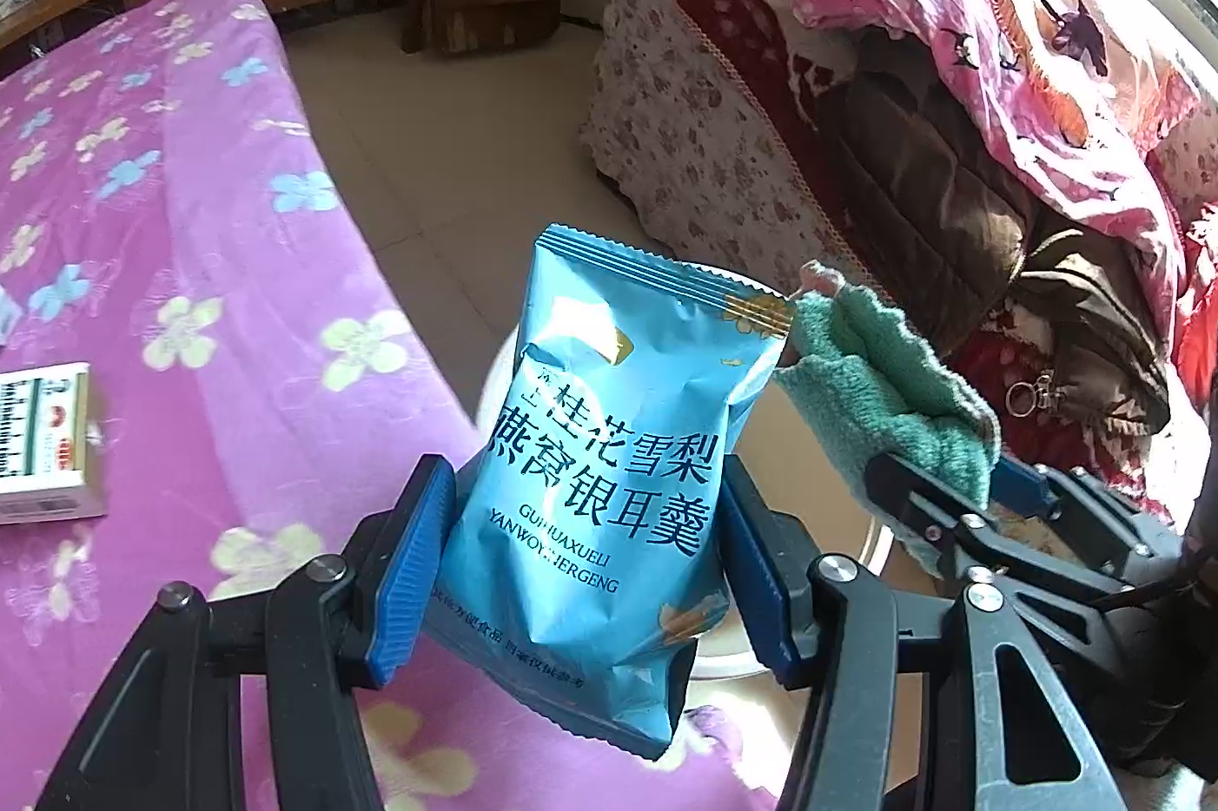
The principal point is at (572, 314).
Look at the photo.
position of the blue snack packet wrt camera, x forward, y left, z up, units millimetres?

(93, -1, -48)

